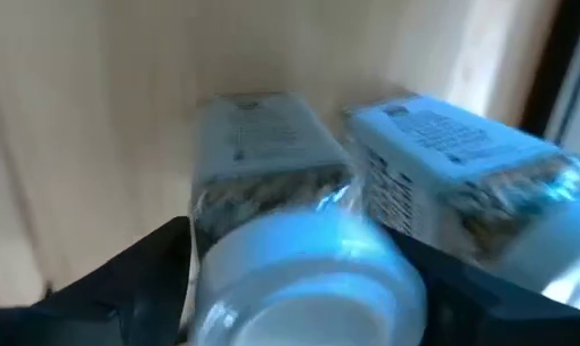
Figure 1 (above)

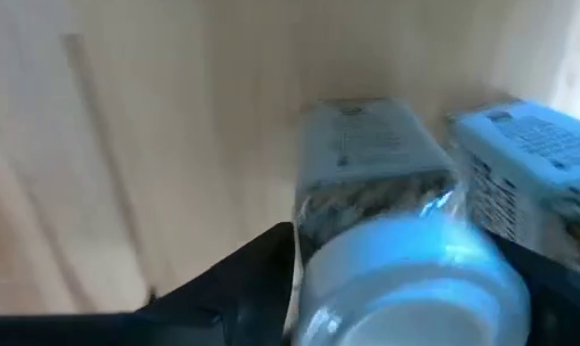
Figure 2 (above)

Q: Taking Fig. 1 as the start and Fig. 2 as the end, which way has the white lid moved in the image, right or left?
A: Right
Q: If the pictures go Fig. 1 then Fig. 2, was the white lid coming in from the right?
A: No
